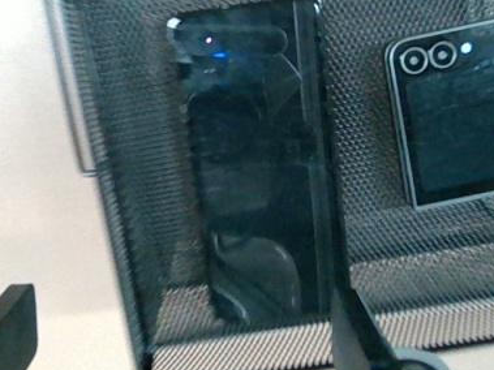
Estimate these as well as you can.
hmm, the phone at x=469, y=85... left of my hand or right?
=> Going by the photo, right.
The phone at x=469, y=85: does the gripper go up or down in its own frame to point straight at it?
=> The gripper should go up.
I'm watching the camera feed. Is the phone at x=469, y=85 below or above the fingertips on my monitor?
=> In the photo, the phone at x=469, y=85 is above the fingertips.
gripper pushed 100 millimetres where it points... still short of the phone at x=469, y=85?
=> no
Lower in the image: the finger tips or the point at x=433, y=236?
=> The finger tips are lower in the image.
